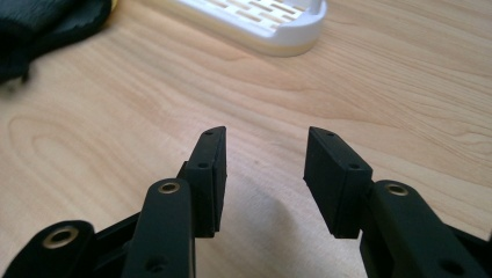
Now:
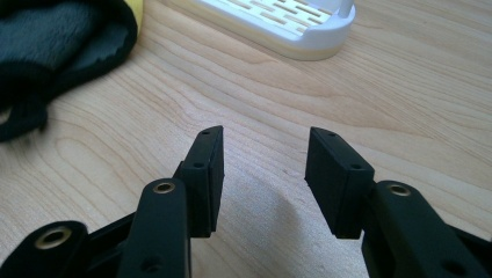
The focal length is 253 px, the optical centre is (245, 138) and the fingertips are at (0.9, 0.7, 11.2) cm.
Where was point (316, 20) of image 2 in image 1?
[290, 17]
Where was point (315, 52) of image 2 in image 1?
[289, 48]
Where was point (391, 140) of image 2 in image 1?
[359, 131]
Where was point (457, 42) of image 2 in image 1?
[427, 36]
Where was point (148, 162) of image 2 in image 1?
[124, 158]
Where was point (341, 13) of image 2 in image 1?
[313, 10]
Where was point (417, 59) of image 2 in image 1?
[387, 53]
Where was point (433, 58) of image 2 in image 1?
[403, 52]
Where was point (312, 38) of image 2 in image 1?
[286, 35]
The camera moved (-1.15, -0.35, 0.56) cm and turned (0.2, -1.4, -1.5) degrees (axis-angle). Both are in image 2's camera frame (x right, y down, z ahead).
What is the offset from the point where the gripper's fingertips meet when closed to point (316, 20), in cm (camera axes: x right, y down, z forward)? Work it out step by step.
In image 1: (290, 17)
Lens distortion: small
Without the rotation = (290, 17) rotated by (-0.2, 1.4, 1.5) degrees = (299, 19)
Parallax in x = 299 - 316 = -17 px
Pixels from centre = 299 - 245 = 54 px
Depth = (focal length * move right - pixels from centre * move ahead) / parallax = (253 * (-1.15) - 54 * 0.56) / (-17) = (-290.95 - 30.24) / (-17) = -321.19 / (-17) = 18.9 cm
Right of the camera = (x - centre x) * depth / focal length = (316 - 245) * 18.9 / 253 = 5.3 cm
Down from the camera = (y - centre y) * depth / focal length = (20 - 138) * 18.9 / 253 = -8.8 cm
Offset = (right, down, depth) - fingertips = (5.3, -8.8, 18.9) - (0.9, 0.7, 11.2) = (4.4, -9.5, 7.7) cm
Between the fingers? no
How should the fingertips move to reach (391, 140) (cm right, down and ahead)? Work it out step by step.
In image 1: (359, 131)
Lens distortion: small
Without the rotation = (359, 131) rotated by (-0.2, 1.4, 1.5) degrees = (367, 135)
Parallax in x = 367 - 391 = -24 px
Pixels from centre = 367 - 245 = 122 px
Depth = (focal length * move right - pixels from centre * move ahead) / parallax = (253 * (-1.15) - 122 * 0.56) / (-24) = (-290.95 - 68.32) / (-24) = -359.27 / (-24) = 15.0 cm
Right of the camera = (x - centre x) * depth / focal length = (391 - 245) * 15.0 / 253 = 8.7 cm
Down from the camera = (y - centre y) * depth / focal length = (140 - 138) * 15.0 / 253 = 0.1 cm
Offset = (right, down, depth) - fingertips = (8.7, 0.1, 15.0) - (0.9, 0.7, 11.2) = (7.8, -0.6, 3.8) cm
Between the fingers? no
